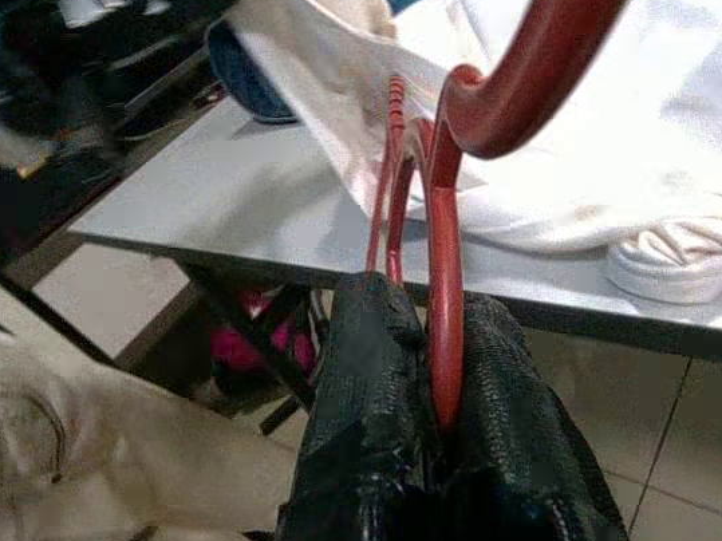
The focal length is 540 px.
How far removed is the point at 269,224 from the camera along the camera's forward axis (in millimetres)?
351

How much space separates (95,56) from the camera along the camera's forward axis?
7.23 inches

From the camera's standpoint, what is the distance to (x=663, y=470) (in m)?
0.81

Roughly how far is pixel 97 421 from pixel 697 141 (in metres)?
0.55

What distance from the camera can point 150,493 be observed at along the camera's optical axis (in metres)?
0.57

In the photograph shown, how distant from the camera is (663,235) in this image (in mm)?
171

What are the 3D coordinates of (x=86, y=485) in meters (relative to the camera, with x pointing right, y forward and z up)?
(-0.256, 0.518, -0.200)

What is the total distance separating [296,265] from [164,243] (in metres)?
0.16

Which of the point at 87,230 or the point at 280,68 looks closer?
the point at 280,68

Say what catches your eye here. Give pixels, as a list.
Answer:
- red wire [544,54]

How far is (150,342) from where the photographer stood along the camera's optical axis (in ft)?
3.17

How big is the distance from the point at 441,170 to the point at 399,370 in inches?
1.14

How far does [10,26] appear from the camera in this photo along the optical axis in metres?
0.17

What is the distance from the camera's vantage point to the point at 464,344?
0.07 metres

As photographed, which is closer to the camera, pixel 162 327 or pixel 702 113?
pixel 702 113

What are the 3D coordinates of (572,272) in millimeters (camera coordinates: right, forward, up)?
(79, 199, -1)

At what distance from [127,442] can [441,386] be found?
56.9cm

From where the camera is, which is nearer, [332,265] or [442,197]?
[442,197]
